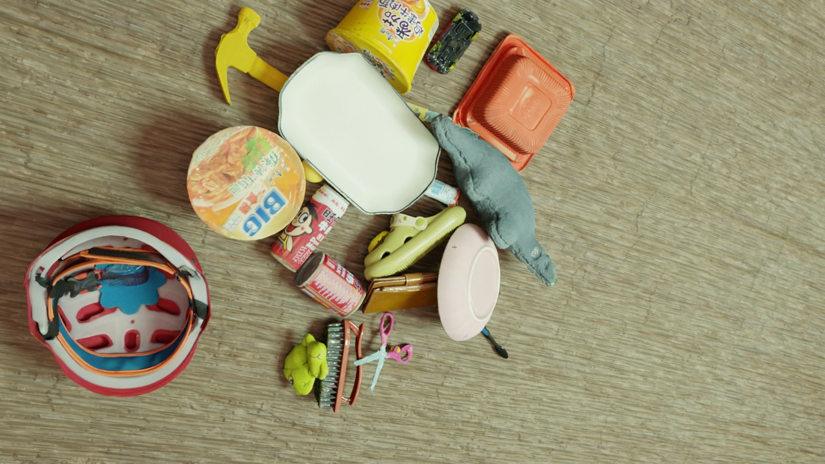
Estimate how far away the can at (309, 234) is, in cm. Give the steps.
Edge pixels: (338, 193), (280, 262)
Real size ≈ 13.7 cm
Size in the image = sqrt((338 - 280)^2 + (262 - 193)^2) = 90 px
Focal length ≈ 590 px
Distance from the camera = focal length * real size / size in the image = 590 * 13.7 / 90 = 89.8 cm
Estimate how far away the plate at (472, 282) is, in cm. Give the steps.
Edge pixels: (466, 223), (465, 340)
Real size ≈ 19.0 cm
Size in the image = sqrt((466 - 465)^2 + (340 - 223)^2) = 117 px
Distance from the camera = focal length * real size / size in the image = 590 * 19.0 / 117 = 95.8 cm
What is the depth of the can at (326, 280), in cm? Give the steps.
Edge pixels: (302, 264), (360, 306)
Real size ≈ 11.0 cm
Size in the image = sqrt((360 - 302)^2 + (306 - 264)^2) = 72 px
Distance from the camera = focal length * real size / size in the image = 590 * 11.0 / 72 = 90.1 cm
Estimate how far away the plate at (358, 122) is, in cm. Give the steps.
Edge pixels: (295, 70), (421, 196)
Real size ≈ 26.0 cm
Size in the image = sqrt((421 - 295)^2 + (196 - 70)^2) = 178 px
Distance from the camera = focal length * real size / size in the image = 590 * 26.0 / 178 = 86.2 cm
